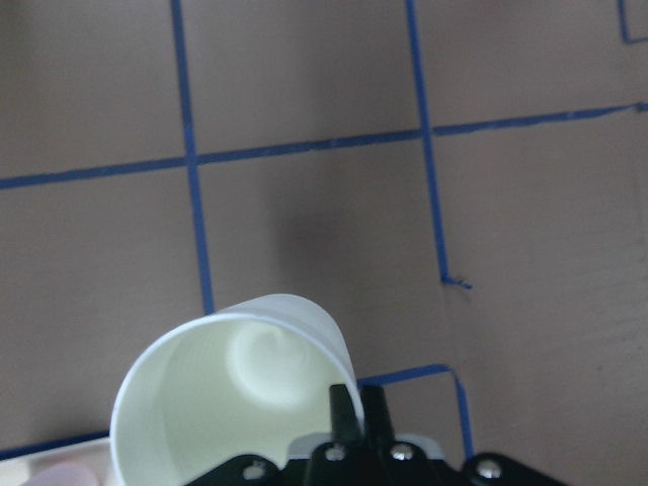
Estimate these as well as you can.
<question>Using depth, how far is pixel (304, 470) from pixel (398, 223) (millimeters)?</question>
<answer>388 mm</answer>
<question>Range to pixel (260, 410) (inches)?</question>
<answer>8.6 in</answer>
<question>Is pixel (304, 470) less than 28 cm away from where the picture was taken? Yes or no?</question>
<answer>yes</answer>
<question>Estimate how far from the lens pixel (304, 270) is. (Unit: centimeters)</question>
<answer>47.0 cm</answer>
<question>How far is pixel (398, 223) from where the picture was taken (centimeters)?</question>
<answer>48.6 cm</answer>
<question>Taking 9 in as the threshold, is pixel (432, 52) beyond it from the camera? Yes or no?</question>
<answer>yes</answer>
